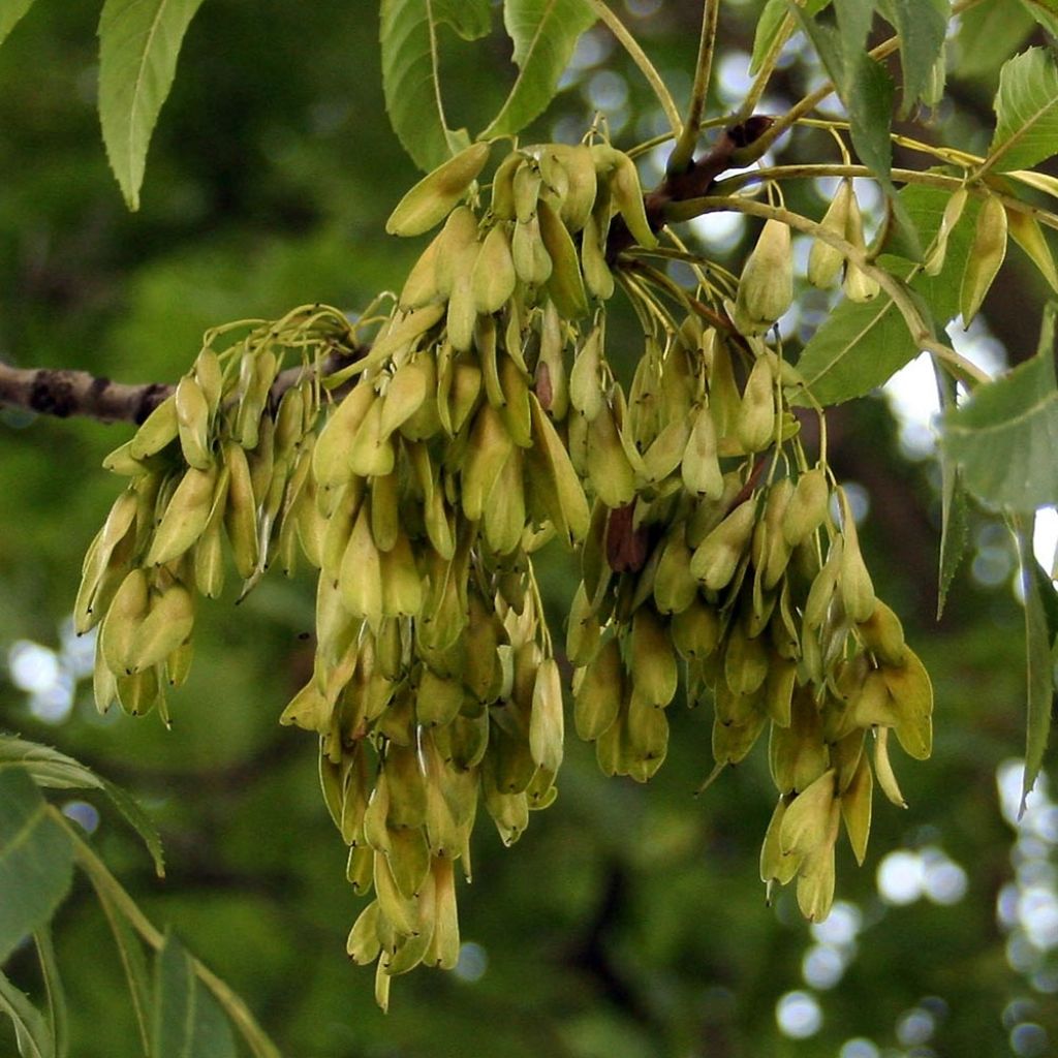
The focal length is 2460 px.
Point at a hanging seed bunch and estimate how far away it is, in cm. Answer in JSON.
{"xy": [477, 517], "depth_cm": 56.7}
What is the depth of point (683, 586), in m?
0.612
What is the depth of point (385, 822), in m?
0.600
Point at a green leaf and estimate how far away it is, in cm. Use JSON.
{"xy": [878, 320], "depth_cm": 70.0}
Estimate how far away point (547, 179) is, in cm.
60.1
